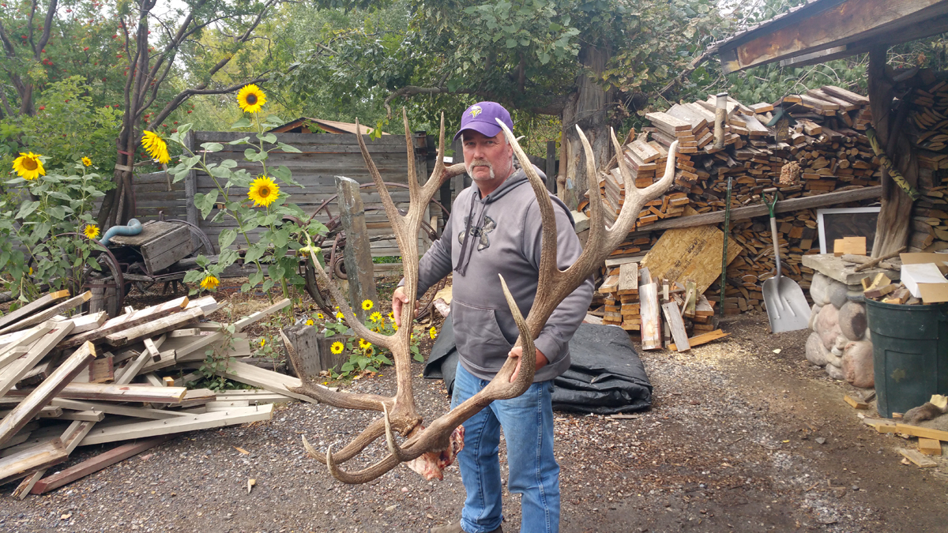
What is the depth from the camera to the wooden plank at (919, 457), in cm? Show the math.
Opposite edges: (900, 448), (932, 467)
True size parallel to the image plane ≈ 21.3 cm
Size in pixels = √((932 − 900)² + (467 − 448)²) = 37 px
Focal length ≈ 580 px
Distance = focal length × true size / size in pixels = 580 × 21.3 / 37 = 333.9 cm
